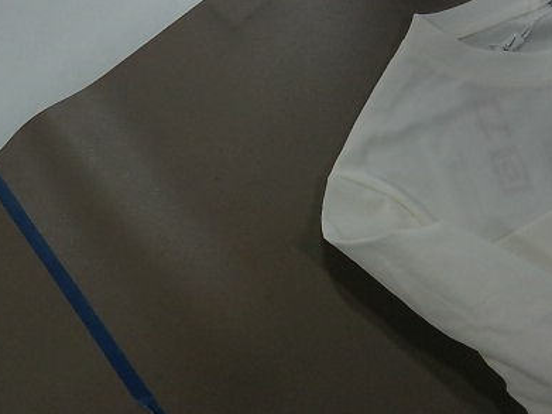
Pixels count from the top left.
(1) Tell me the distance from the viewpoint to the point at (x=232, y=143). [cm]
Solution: 44.3 cm
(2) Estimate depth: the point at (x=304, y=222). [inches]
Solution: 16.8 in
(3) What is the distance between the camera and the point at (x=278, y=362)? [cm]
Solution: 40.3 cm
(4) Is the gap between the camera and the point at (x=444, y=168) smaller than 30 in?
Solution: Yes
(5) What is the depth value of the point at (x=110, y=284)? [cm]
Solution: 41.9 cm
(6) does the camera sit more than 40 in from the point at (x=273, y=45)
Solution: No
